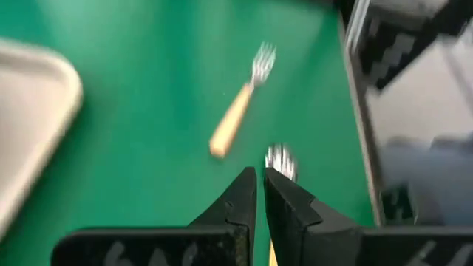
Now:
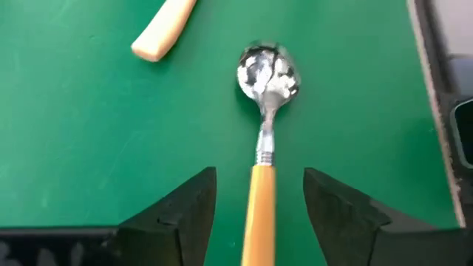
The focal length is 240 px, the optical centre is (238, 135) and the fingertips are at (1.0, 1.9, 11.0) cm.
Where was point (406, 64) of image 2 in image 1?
[355, 159]
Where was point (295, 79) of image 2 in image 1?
[294, 163]
